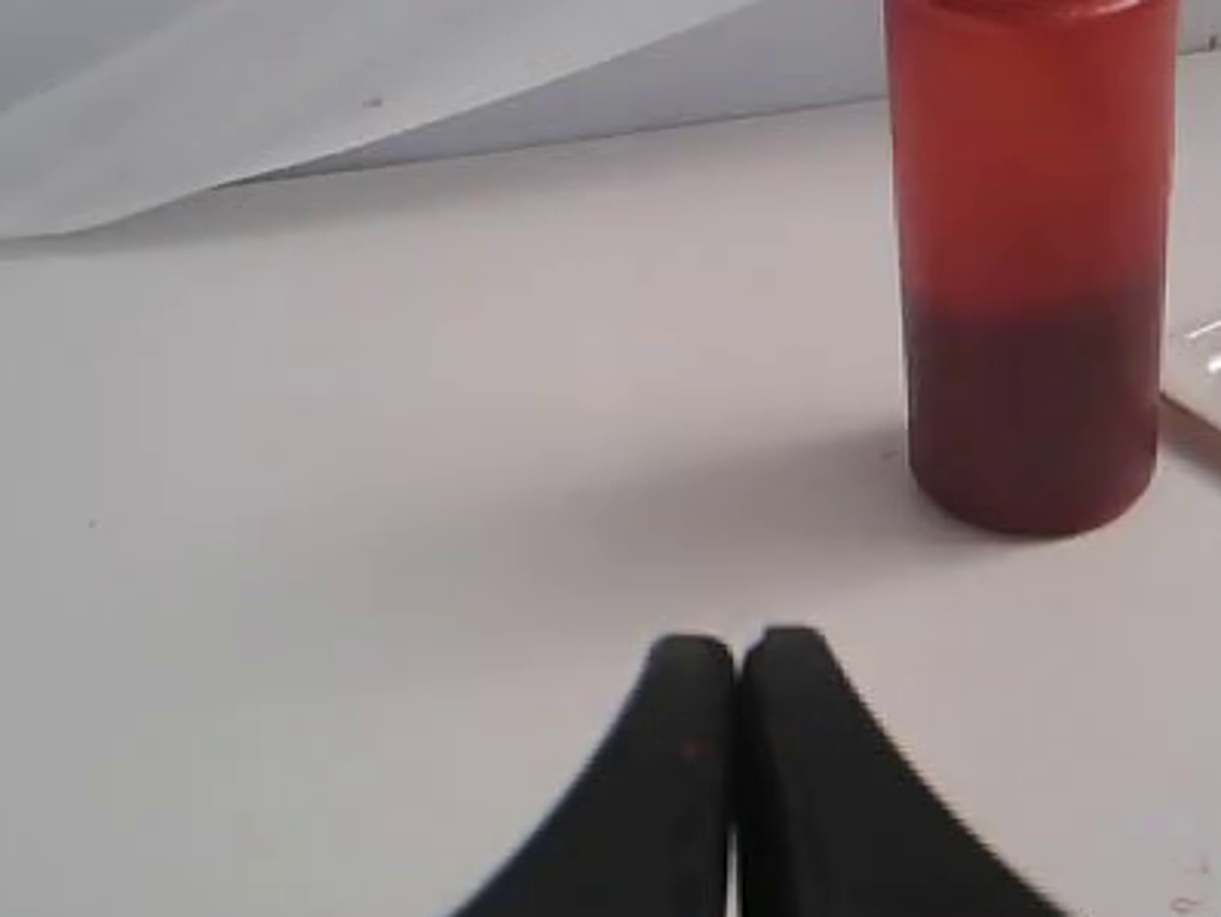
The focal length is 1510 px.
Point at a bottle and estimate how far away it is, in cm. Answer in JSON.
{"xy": [1032, 225], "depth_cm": 36.4}
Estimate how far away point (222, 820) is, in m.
0.360
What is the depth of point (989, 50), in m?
0.343
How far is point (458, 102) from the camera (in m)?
0.637
